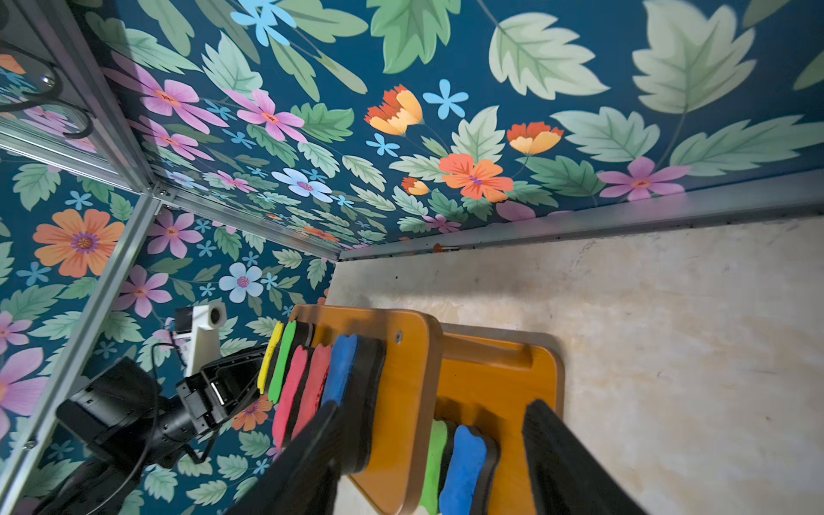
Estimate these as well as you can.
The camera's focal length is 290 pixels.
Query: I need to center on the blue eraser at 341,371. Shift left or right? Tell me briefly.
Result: Left, judging by the image.
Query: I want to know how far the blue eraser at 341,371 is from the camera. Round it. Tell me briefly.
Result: 7in or so.
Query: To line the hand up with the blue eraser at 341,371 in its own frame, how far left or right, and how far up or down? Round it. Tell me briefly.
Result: Go 2in to the left and 2in down.
